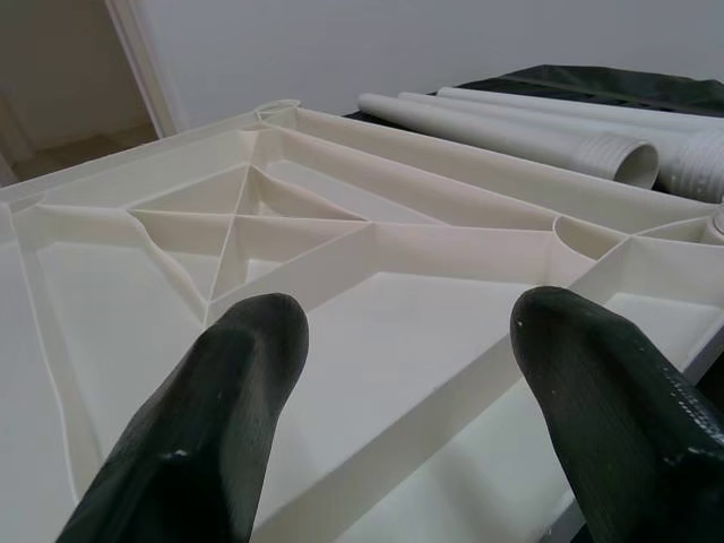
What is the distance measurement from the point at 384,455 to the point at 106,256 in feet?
0.840

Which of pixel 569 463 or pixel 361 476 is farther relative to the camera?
pixel 361 476

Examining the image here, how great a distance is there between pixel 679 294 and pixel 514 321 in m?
0.125

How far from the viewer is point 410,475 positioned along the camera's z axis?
141mm

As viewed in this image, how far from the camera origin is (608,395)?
0.218 ft

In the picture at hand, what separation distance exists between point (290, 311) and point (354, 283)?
0.141m

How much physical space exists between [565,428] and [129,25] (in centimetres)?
72.0

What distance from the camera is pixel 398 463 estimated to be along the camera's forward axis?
139 millimetres

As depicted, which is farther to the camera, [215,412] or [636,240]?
[636,240]

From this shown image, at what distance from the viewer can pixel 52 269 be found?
0.298 m

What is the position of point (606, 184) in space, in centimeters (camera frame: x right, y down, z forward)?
(13.1, -4.6, 24.5)

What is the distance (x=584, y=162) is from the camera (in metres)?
0.291

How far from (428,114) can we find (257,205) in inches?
8.15

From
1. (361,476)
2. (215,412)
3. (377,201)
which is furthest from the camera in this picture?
(377,201)

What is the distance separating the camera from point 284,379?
90 millimetres

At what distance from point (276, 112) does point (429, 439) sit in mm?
429

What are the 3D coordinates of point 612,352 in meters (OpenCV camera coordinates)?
(0.037, 0.012, 0.069)

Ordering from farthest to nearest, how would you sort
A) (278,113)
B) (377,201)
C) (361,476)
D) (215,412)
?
(278,113) > (377,201) > (361,476) > (215,412)

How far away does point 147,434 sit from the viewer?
0.060 meters

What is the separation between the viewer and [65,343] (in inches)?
8.90

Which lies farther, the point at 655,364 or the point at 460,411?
the point at 460,411

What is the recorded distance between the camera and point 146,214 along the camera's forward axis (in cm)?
28.9

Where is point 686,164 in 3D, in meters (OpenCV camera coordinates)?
(0.212, -0.070, 0.298)
